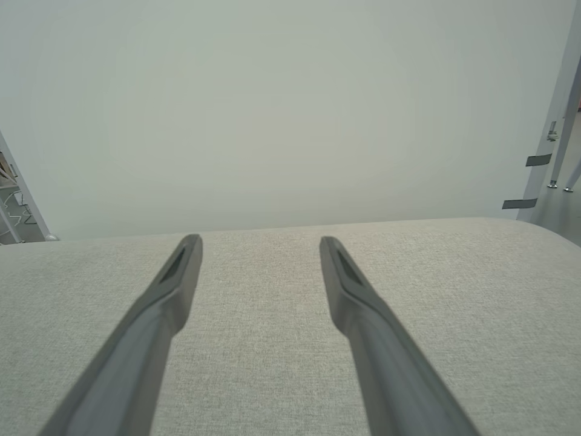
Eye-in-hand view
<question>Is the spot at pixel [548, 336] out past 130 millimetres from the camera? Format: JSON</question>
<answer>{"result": true}</answer>
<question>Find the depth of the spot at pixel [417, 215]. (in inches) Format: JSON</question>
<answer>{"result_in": 27.1}</answer>
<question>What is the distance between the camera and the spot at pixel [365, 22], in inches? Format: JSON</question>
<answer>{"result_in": 20.4}</answer>
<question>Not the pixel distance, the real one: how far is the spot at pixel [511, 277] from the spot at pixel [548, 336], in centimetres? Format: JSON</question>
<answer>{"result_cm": 8.3}</answer>
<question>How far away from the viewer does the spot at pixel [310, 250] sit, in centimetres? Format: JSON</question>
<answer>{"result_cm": 40.5}</answer>
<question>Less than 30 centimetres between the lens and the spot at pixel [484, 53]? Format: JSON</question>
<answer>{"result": false}</answer>
